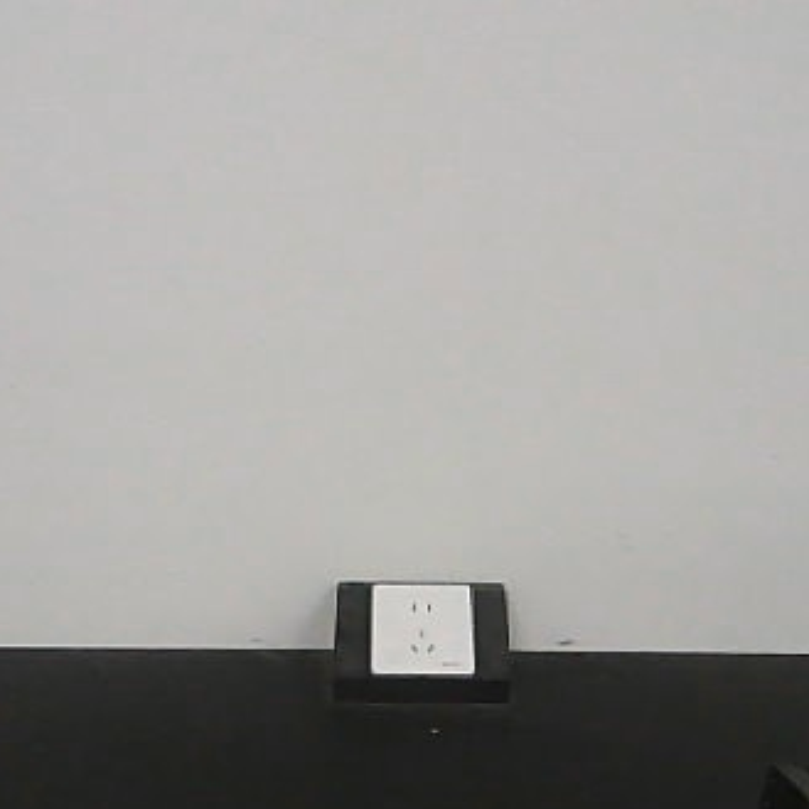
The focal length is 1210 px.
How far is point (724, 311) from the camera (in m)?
0.956
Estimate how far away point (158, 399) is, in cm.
98.2
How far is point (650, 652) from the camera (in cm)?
107.4
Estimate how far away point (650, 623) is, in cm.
106.4
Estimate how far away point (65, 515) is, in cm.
102.6
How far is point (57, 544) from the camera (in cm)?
104.0
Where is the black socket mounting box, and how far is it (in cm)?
(493, 682), 99.2 cm
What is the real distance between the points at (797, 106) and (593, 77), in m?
0.154
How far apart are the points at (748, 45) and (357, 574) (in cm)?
51.0
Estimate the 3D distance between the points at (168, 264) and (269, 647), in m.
0.343
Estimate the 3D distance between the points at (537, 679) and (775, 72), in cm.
50.6
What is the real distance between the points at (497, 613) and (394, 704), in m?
0.122
